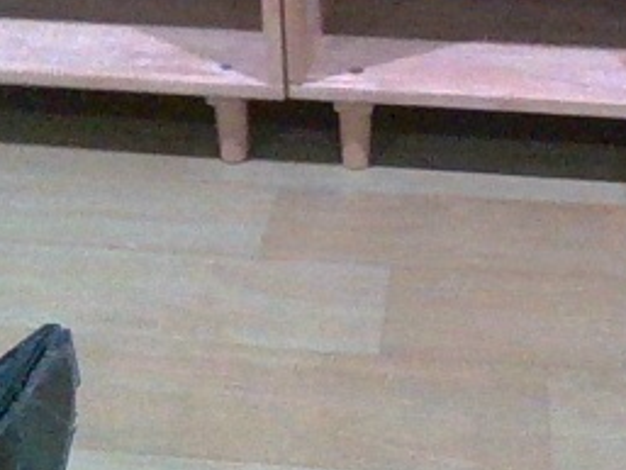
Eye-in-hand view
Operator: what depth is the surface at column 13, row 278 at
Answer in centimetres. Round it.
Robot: 98 centimetres
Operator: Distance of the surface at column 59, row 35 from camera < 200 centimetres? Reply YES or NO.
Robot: YES
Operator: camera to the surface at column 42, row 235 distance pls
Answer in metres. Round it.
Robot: 1.03 metres
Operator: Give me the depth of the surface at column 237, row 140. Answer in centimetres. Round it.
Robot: 110 centimetres
